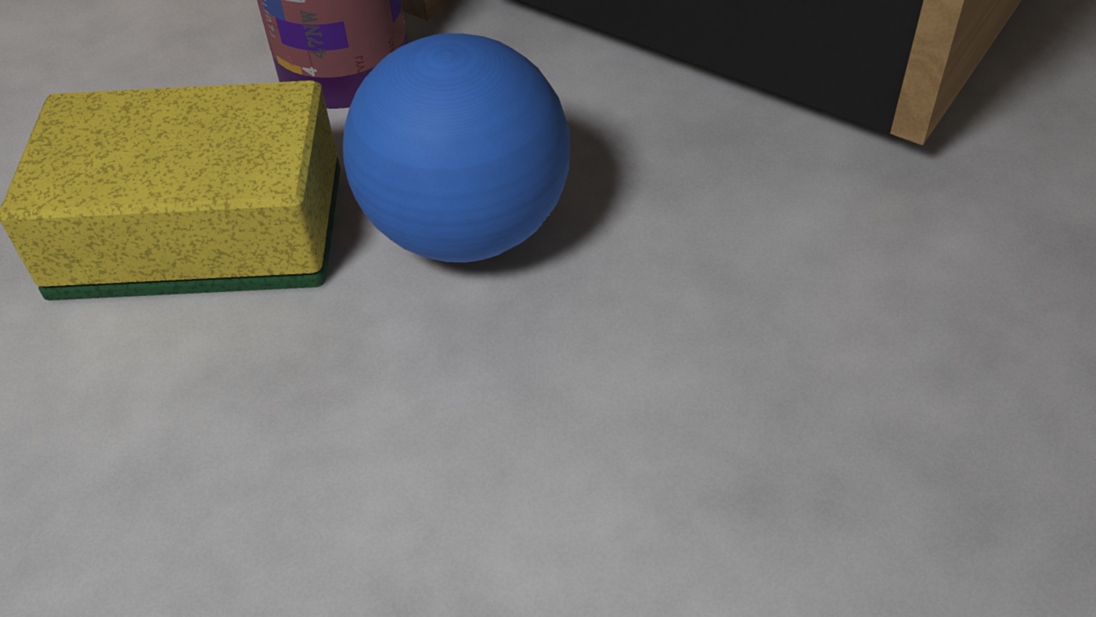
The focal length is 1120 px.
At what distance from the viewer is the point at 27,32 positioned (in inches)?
18.67

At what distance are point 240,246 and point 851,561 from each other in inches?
8.12

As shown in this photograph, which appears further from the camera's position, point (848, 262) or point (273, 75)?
point (273, 75)

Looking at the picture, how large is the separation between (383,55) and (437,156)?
4.64 inches

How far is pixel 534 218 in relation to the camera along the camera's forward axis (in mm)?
347

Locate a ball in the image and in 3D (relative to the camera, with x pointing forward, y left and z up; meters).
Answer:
(456, 147), at (0.324, 0.026, 0.047)

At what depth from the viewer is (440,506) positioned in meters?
0.315

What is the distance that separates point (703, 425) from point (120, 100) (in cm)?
22.1

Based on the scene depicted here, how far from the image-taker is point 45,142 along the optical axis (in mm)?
363

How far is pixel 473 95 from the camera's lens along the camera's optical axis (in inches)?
12.81

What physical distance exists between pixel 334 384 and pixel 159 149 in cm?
9.6

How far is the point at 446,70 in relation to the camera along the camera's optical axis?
1.077 feet

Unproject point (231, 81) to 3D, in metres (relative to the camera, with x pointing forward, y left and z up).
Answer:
(0.447, 0.127, 0.091)

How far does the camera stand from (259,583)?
301 mm

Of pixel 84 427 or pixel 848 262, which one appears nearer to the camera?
pixel 84 427

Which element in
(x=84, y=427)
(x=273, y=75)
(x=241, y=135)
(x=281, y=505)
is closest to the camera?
(x=281, y=505)

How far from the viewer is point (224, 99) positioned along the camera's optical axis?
1.228 feet

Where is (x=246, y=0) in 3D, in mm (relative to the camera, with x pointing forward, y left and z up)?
(484, 131, 133)
